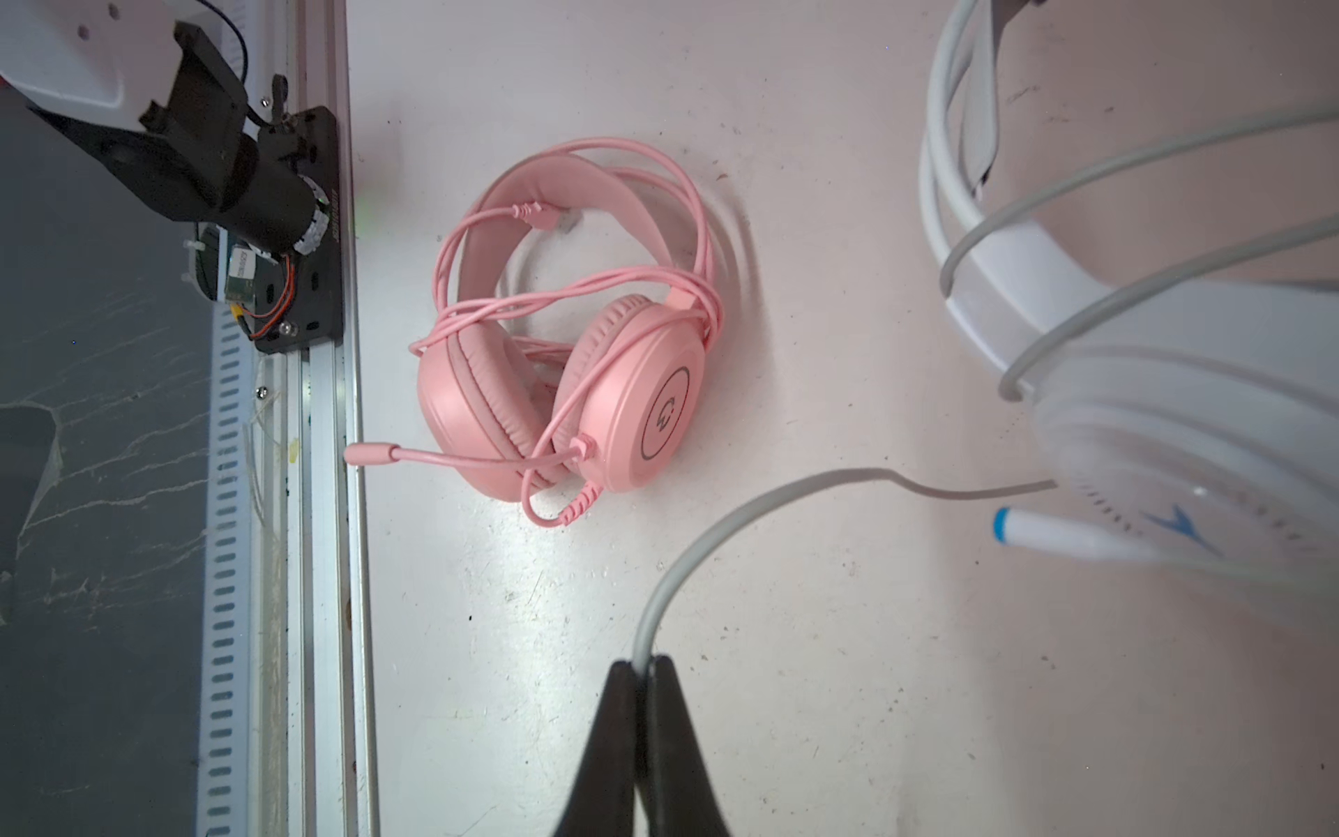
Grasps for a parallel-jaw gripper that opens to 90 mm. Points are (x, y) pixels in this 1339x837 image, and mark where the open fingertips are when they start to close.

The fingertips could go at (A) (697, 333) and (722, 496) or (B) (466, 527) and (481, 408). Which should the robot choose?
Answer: B

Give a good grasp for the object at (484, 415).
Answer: [[515, 335], [525, 536]]

